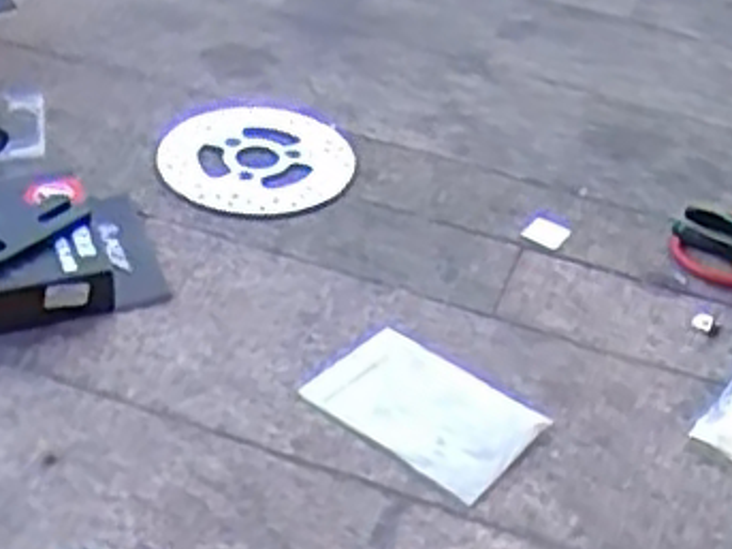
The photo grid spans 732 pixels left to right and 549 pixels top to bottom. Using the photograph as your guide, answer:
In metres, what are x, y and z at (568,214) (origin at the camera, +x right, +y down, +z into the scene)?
(0.173, -0.051, 1.015)

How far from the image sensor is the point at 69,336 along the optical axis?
852 millimetres

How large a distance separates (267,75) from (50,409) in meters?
0.46

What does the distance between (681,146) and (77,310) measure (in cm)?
58.8

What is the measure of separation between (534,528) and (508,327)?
184mm

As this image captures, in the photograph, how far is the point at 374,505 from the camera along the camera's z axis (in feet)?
2.53

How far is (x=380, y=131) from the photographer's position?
109.9 centimetres

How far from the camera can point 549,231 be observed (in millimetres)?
1000

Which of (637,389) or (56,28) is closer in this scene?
(637,389)

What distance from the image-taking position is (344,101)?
113.9 centimetres

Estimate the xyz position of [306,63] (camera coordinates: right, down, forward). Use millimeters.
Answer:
(-59, -208, 1178)

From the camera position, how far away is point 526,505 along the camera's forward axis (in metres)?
0.78

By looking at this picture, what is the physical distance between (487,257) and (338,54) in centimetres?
33.8

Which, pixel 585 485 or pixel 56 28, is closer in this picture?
pixel 585 485

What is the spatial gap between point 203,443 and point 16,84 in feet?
1.42

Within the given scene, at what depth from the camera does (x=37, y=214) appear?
0.89 m

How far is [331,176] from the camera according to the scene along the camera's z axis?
1.04m

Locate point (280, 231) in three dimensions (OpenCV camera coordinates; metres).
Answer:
(-0.067, -0.034, 0.954)

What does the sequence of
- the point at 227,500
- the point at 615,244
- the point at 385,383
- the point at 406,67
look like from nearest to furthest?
the point at 227,500 → the point at 385,383 → the point at 615,244 → the point at 406,67

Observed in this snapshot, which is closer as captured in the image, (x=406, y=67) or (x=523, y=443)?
(x=523, y=443)

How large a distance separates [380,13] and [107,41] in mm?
279

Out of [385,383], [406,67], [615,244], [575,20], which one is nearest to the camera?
[385,383]

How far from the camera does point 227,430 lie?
0.81 meters
